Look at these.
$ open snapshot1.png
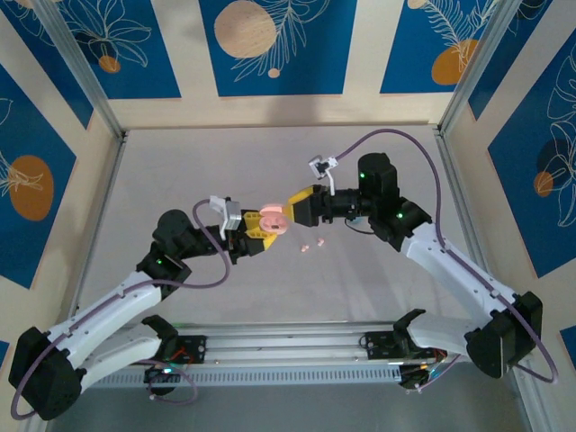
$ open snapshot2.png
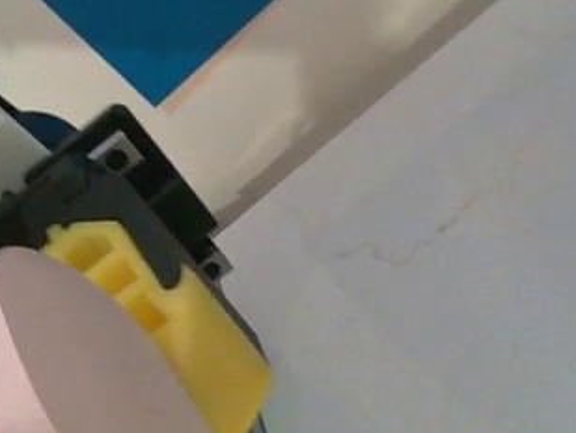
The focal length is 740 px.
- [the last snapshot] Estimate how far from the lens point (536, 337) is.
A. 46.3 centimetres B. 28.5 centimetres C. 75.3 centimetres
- A
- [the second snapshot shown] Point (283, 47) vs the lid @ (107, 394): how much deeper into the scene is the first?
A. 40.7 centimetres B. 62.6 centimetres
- B
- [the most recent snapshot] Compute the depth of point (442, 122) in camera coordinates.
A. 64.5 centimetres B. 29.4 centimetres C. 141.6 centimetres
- A
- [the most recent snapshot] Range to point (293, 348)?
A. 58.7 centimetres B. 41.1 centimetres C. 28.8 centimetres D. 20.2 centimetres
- A
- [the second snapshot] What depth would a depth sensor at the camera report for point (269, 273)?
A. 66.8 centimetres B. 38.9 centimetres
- A
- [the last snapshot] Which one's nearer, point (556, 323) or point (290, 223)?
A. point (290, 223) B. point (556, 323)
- B
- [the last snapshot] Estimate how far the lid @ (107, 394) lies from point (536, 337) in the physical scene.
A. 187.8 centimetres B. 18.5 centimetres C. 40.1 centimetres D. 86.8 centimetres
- C
